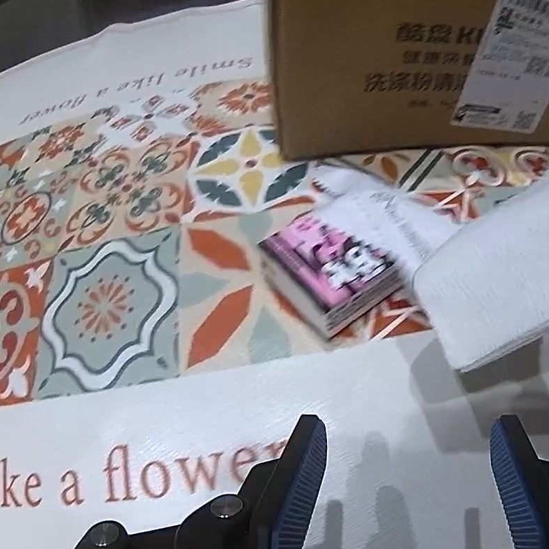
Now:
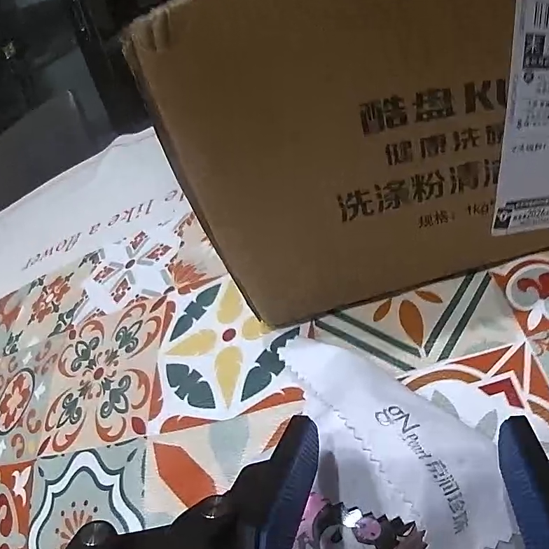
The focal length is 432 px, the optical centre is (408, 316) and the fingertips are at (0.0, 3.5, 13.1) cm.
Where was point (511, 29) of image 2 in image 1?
[495, 2]
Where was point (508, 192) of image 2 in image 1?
[467, 98]
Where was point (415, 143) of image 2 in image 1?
[422, 53]
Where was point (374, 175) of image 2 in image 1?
[393, 66]
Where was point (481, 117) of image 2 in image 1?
[463, 48]
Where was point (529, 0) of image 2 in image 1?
out of view
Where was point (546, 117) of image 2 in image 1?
[501, 57]
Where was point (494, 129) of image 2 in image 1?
[468, 57]
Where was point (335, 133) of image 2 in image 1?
[377, 35]
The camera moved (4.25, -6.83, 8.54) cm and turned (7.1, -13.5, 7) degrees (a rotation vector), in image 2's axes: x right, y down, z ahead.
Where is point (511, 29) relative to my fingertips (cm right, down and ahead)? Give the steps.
Match in image 1: (495, 2)
Lens distortion: noticeable, but triangulation still works here
With the camera's turn undone = (495, 2) rotated by (-7.1, 13.5, -7) degrees = (559, 47)
Shift in x = 559 − 511 = 48 px
Pixels from centre = 559 − 408 = 151 px
Depth = (focal length × move right − pixels from centre × move ahead) / shift = (432 × 4.25 − 151 × 8.54) / 48 = (1836 − 1289.54) / 48 = 546.46 / 48 = 11.4 cm
Right of the camera ≈ 3.4 cm
Down from the camera ≈ -9.3 cm
Offset = (right, down, depth) − fingertips = (3.4, -9.3, 11.4) − (0.0, 3.5, 13.1) = (3.4, -12.8, -1.7) cm
If I closed now, would that point be between the fingertips? no
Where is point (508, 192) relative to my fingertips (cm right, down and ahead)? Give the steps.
Match in image 1: (467, 98)
Lens distortion: too large to triangulate
Depth ≈ 17.8 cm
Right of the camera ≈ 4.4 cm
Down from the camera ≈ -5.4 cm
Offset = (right, down, depth) − fingertips = (4.4, -5.4, 17.8) − (0.0, 3.5, 13.1) = (4.4, -8.9, 4.7) cm
If I closed now, would that point be between the fingertips? no
